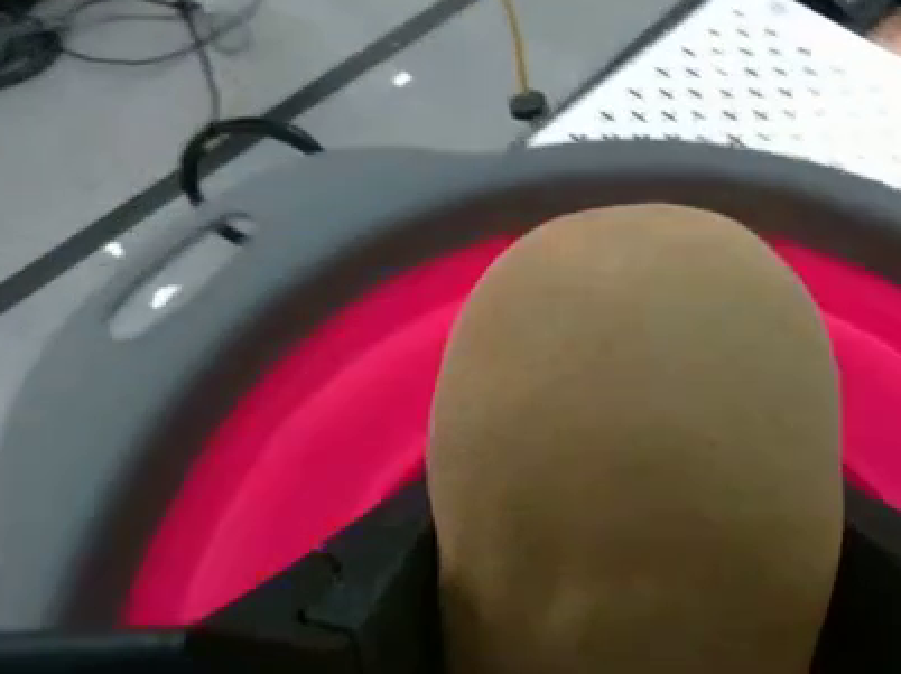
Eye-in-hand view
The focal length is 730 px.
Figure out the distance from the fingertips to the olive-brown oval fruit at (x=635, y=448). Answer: 3.9 cm
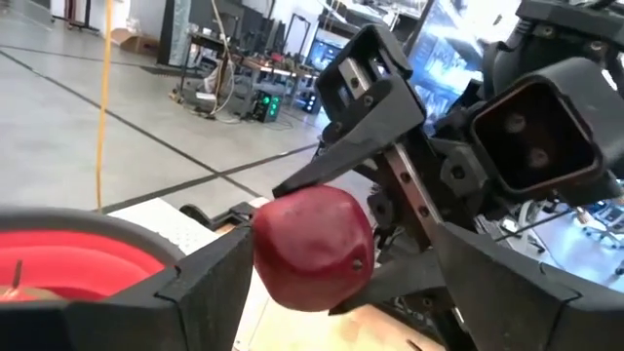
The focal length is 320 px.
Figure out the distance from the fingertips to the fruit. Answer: 1.3 cm
